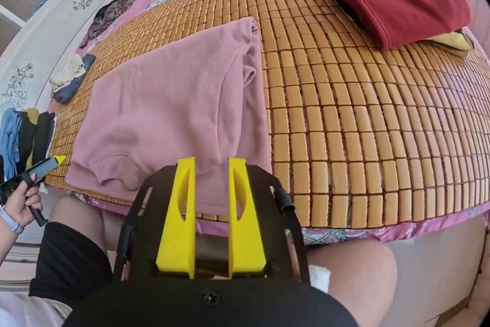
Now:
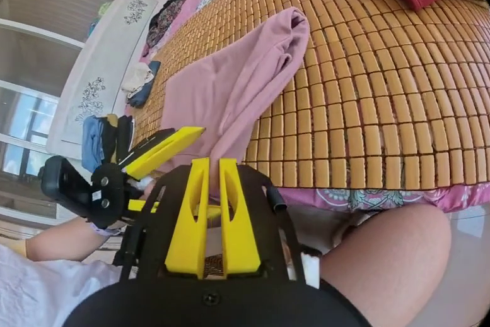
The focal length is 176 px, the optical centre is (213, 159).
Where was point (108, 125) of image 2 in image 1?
[27, 122]
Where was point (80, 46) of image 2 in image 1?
[20, 25]
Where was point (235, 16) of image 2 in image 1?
[185, 22]
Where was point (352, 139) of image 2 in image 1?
[297, 174]
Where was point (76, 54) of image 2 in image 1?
[14, 33]
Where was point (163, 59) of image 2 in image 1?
[99, 53]
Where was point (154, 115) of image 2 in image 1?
[78, 116]
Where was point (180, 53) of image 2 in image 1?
[117, 51]
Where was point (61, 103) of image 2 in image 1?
out of view
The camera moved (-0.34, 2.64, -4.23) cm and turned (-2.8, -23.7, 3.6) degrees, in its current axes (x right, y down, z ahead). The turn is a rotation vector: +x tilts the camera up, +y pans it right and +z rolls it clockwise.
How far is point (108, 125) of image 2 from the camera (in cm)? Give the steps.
In image 1: (27, 122)
Lens distortion: too large to triangulate
Depth by eye ≈ 76.6 cm
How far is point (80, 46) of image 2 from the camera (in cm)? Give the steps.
In image 1: (20, 25)
Lens distortion: too large to triangulate
Depth by eye ≈ 107.8 cm
